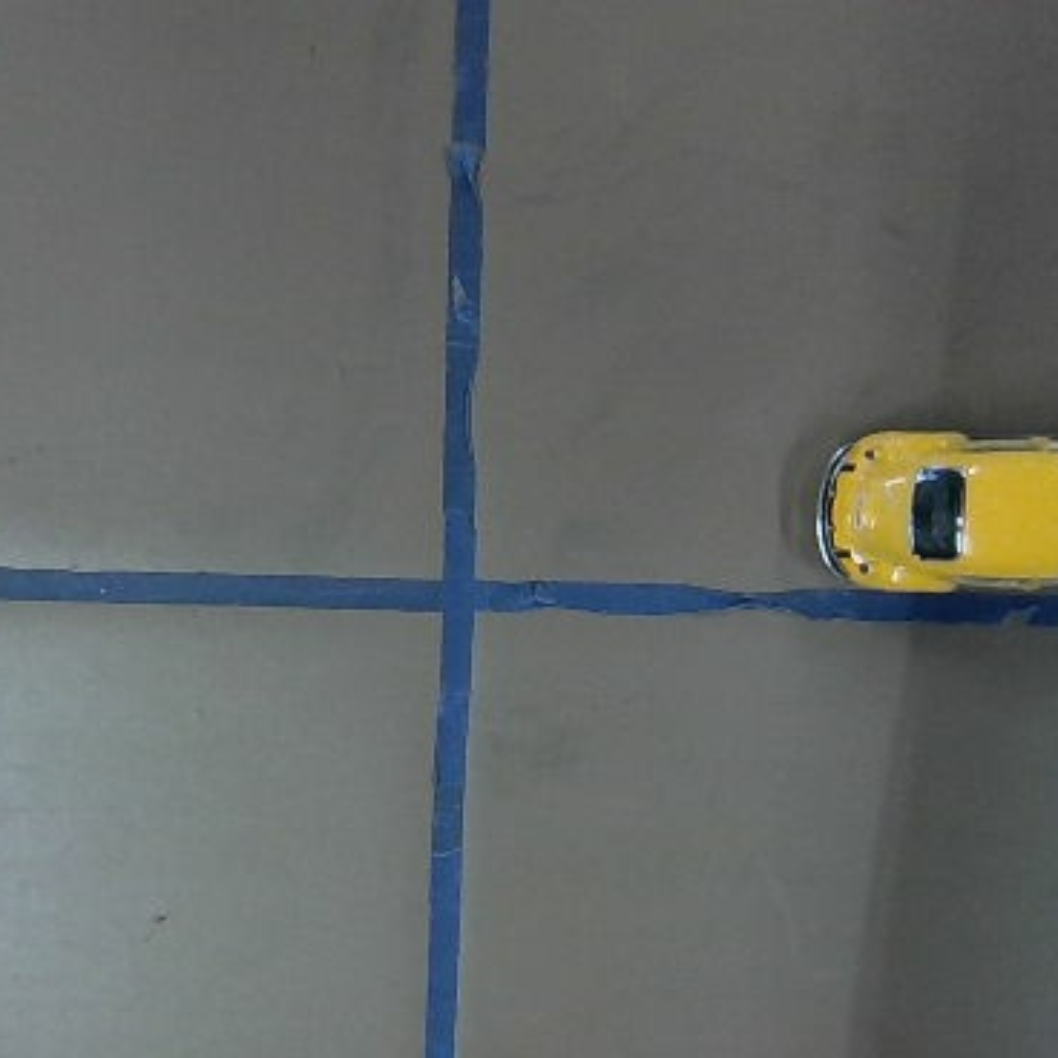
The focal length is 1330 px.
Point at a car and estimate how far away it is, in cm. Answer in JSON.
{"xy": [924, 510], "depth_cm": 39.0}
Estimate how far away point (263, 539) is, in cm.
41.8
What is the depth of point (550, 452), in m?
0.414
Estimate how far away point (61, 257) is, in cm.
40.2
